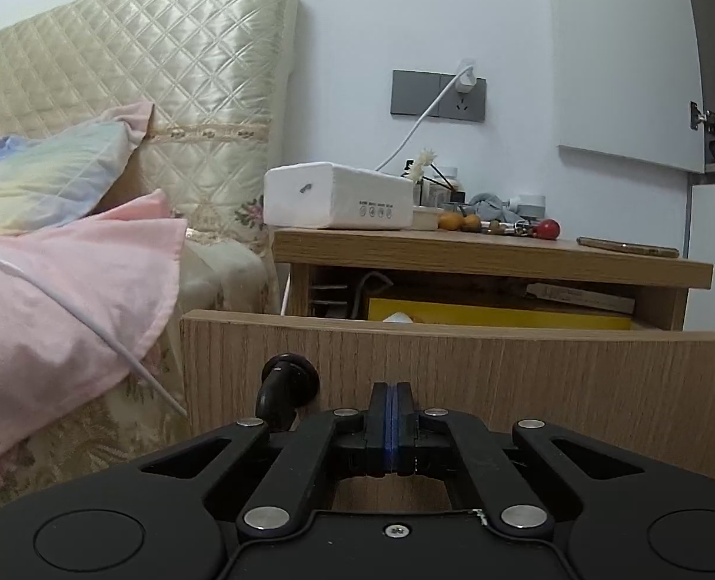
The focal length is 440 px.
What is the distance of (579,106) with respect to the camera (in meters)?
0.695

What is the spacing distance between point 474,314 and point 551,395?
0.214m

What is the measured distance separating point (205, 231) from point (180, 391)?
0.372 meters

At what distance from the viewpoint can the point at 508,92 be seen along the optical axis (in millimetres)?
719

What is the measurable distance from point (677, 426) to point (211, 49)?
0.757 m

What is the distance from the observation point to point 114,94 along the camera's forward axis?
2.026 feet

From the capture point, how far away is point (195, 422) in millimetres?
172

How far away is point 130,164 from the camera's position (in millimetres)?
627

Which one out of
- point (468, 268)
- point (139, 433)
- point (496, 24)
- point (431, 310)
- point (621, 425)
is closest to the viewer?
point (621, 425)

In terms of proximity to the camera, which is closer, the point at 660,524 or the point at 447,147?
the point at 660,524

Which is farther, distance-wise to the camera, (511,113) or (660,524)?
(511,113)

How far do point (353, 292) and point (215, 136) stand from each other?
40.3 cm

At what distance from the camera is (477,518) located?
2.33 inches

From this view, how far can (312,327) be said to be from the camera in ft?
0.536

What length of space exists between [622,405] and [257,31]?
0.721 m

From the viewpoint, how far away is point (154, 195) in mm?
454

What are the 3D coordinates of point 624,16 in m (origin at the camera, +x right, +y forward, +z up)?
(0.528, 0.641, 0.562)

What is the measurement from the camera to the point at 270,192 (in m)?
0.407

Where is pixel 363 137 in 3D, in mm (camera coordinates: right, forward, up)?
(7, 750, 272)

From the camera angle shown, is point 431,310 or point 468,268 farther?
point 431,310

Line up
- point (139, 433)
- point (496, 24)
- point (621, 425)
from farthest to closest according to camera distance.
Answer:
1. point (496, 24)
2. point (139, 433)
3. point (621, 425)

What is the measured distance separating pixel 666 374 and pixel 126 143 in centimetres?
71.6

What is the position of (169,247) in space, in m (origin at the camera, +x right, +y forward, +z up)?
(-0.178, 0.387, 0.039)
